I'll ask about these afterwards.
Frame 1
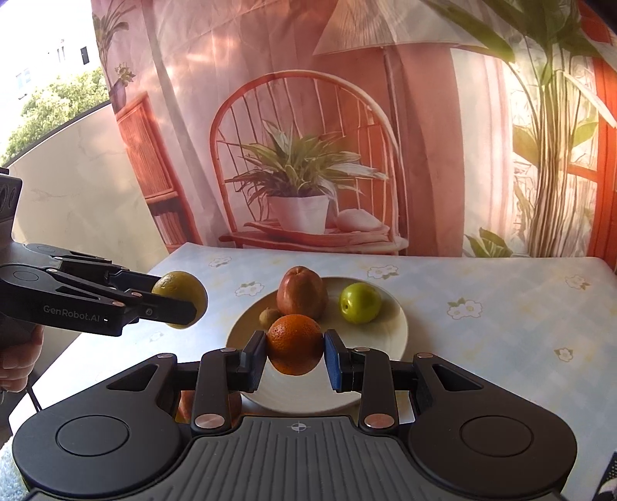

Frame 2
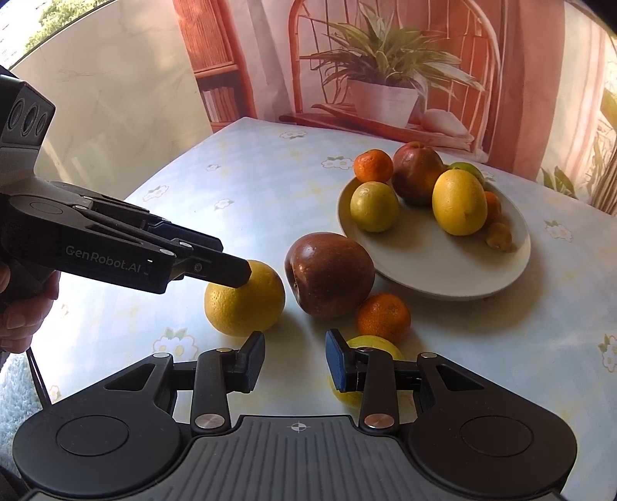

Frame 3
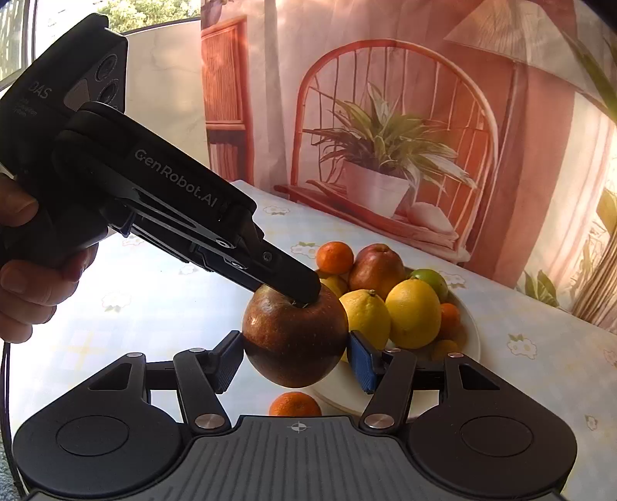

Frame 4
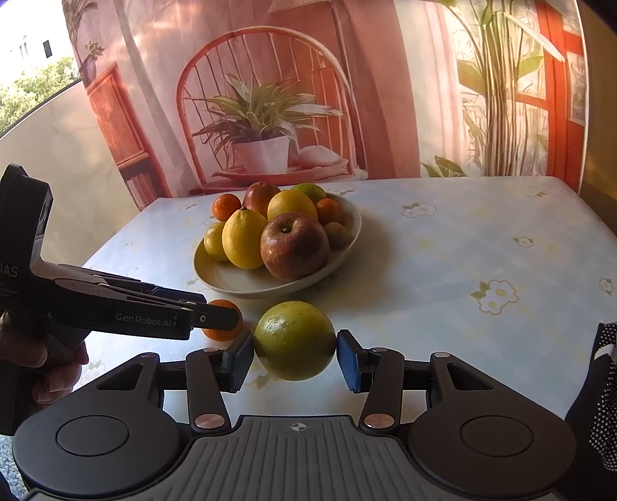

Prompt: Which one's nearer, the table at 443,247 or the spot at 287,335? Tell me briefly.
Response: The spot at 287,335 is closer to the camera.

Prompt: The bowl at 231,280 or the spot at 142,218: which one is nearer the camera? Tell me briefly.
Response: The bowl at 231,280 is nearer the lens.

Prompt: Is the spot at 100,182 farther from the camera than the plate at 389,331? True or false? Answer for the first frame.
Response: True

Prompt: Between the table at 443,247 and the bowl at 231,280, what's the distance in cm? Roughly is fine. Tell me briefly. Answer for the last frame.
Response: Straight line: 23 cm.

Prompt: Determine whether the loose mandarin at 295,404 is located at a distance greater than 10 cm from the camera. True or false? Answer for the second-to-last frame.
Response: True

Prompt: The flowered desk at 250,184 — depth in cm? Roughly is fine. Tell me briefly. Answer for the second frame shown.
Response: 37 cm.

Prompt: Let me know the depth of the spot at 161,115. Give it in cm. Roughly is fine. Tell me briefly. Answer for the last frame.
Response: Its depth is about 60 cm.

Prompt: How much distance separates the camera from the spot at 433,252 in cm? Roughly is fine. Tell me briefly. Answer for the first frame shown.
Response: 54 cm.

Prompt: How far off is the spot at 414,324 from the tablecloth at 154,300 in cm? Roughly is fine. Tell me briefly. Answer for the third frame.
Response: I'd say 29 cm.

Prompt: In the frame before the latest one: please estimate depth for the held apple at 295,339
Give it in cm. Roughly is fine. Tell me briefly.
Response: 12 cm or so.

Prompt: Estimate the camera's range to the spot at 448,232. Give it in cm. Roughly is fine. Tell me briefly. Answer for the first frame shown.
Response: 50 cm.

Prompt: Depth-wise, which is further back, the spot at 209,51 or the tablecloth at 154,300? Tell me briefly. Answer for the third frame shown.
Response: The spot at 209,51 is farther.

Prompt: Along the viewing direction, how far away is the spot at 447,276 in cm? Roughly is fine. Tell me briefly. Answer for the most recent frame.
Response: 24 cm, roughly.

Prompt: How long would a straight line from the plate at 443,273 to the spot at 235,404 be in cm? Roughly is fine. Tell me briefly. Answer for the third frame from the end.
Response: approx 20 cm

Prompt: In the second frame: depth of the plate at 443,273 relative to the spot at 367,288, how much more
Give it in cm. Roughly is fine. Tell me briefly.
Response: by 3 cm

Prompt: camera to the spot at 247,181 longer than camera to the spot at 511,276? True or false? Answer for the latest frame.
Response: True

